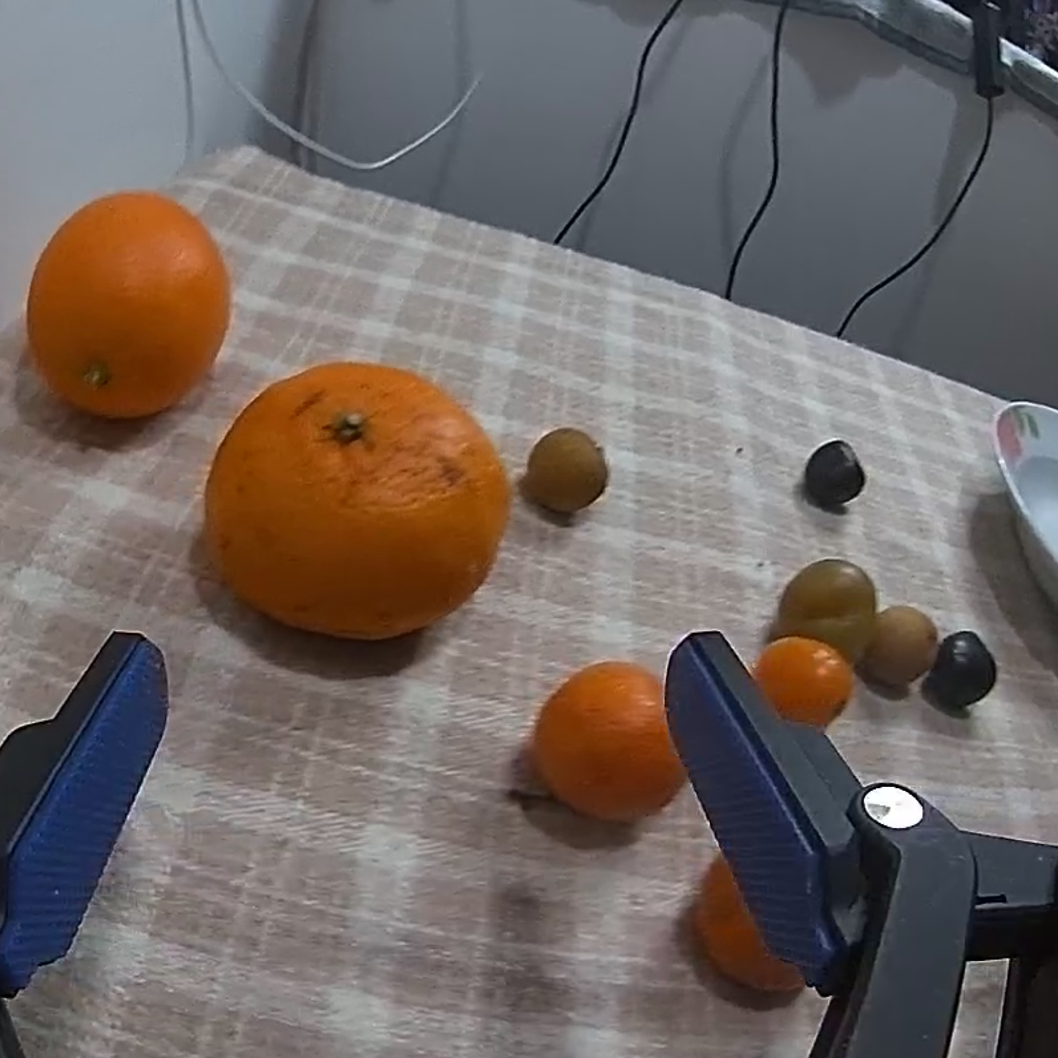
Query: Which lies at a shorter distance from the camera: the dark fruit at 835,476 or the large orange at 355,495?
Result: large orange
